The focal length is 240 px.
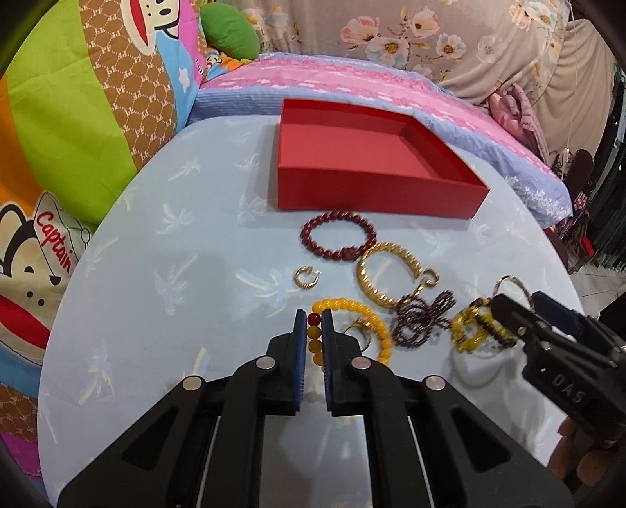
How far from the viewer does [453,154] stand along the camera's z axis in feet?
0.91

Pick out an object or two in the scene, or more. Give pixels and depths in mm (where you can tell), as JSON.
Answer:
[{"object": "small hoop earring", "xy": [305, 277]}, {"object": "bright cartoon blanket", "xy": [58, 136]}, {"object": "gold cuff", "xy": [387, 273], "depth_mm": 194}, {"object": "empty red box", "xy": [375, 195], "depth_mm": 219}, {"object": "dark red bead bracelet", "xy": [338, 240]}, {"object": "round table", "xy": [157, 273], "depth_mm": 168}]

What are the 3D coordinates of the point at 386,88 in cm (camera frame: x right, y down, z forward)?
(22.5, -50.5, 58.4)

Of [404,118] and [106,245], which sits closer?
[106,245]

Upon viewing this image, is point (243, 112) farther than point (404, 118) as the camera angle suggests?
Yes

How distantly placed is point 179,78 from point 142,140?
161 millimetres

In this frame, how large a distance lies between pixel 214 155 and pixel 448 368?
0.35m

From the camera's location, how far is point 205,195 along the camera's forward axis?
0.765ft

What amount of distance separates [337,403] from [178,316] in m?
0.14

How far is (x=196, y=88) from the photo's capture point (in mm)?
389

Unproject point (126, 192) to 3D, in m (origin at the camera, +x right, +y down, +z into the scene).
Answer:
(-0.234, -0.077, 0.227)

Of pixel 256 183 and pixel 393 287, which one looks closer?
pixel 393 287

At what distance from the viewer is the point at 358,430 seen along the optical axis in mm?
116

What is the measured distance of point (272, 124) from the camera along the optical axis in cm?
37.1

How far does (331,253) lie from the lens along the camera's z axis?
195 mm

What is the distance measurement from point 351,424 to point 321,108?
42.1 centimetres

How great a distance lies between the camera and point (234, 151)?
29.8 cm

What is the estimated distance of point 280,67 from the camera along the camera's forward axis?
62.6cm
